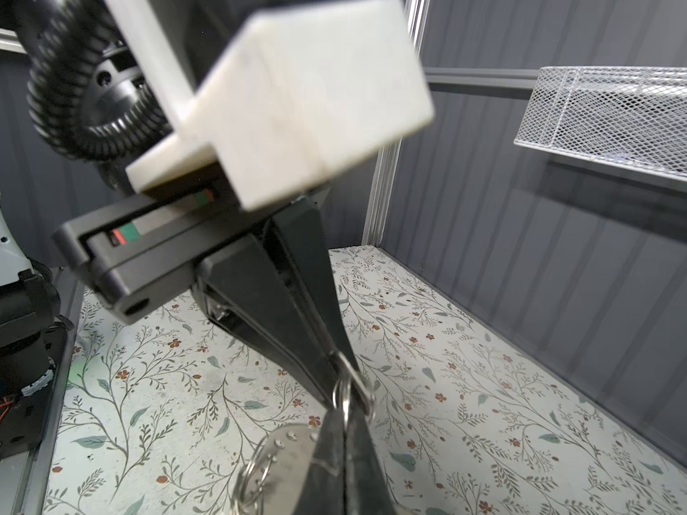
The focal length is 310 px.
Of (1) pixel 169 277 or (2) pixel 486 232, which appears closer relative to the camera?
(1) pixel 169 277

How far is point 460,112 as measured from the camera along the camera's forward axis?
0.717m

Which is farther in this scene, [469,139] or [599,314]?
[469,139]

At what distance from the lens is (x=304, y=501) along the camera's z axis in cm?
6.3

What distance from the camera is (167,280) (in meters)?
0.095

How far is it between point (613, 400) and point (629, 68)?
485 millimetres

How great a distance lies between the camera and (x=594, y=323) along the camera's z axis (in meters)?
0.537

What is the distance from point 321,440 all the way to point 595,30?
27.55 inches

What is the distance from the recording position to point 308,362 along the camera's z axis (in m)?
0.115

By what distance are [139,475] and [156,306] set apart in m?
0.339

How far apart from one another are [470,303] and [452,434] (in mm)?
377

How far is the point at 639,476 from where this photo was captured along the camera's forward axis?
1.361 feet

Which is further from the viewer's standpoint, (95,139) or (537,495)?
(537,495)

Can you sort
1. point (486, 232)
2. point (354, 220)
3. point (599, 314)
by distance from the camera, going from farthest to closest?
1. point (354, 220)
2. point (486, 232)
3. point (599, 314)

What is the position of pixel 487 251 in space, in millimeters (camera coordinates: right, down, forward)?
(327, -13, 699)

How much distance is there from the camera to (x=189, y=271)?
0.101 m

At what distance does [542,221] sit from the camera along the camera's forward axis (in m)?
0.590

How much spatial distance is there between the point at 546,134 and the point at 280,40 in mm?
547

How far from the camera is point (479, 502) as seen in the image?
1.175ft

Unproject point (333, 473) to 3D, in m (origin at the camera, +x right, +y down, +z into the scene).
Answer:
(-0.002, 0.044, 0.069)

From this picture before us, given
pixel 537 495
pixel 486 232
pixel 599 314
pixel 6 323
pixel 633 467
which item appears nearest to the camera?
pixel 6 323

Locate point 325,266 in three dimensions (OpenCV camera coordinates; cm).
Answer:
(-0.7, 0.3, 12.2)

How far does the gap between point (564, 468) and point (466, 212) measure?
487 millimetres
